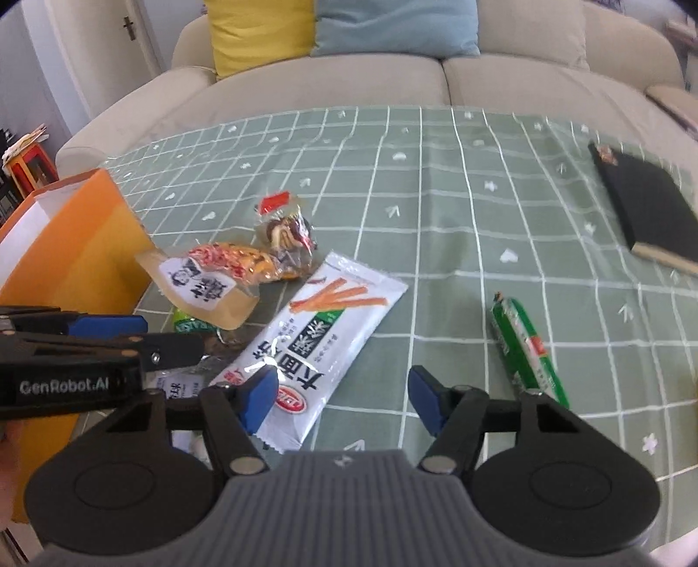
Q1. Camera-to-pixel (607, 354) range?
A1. 16.4cm

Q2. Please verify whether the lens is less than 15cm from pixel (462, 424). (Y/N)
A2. Y

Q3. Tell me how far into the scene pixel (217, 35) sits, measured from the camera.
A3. 74.9cm

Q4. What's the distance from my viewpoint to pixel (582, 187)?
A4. 26.4cm

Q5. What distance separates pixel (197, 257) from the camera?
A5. 20.5cm

